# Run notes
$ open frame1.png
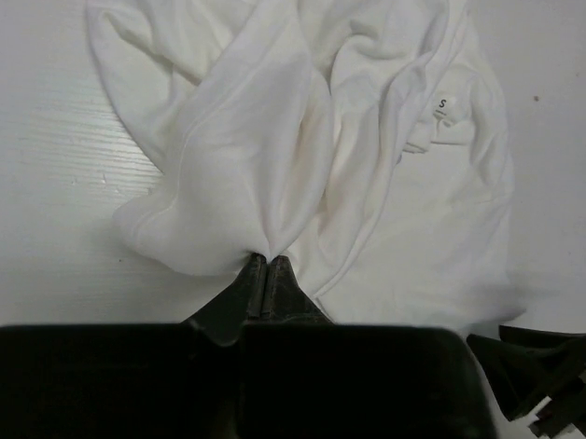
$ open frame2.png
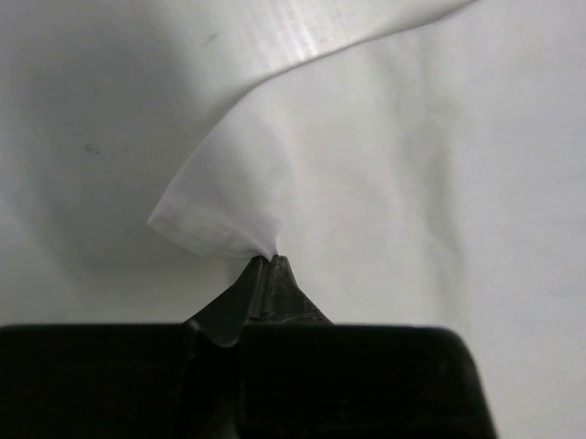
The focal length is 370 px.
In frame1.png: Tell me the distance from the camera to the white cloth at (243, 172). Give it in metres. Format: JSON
{"answer_m": 0.212}
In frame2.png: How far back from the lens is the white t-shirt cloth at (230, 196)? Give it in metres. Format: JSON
{"answer_m": 0.159}
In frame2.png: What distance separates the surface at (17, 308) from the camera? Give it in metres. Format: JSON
{"answer_m": 0.164}
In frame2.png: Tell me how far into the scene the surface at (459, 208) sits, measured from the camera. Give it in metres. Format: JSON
{"answer_m": 0.185}
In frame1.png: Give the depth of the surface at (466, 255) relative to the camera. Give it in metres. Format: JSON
{"answer_m": 0.364}
